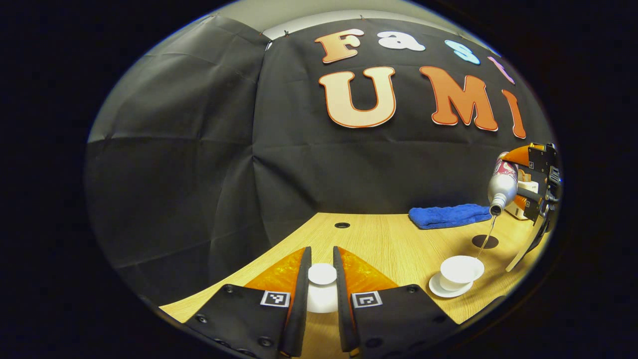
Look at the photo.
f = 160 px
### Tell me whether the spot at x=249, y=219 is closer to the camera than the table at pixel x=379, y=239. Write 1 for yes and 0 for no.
0

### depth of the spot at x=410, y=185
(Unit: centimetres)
Looks like 56.6 cm.

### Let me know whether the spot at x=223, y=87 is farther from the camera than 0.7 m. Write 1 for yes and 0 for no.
0

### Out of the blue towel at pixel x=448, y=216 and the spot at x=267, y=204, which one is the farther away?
The spot at x=267, y=204, it's more distant.

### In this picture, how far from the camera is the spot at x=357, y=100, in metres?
It's 0.555 m away.

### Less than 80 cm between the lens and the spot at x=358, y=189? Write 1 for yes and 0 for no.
1

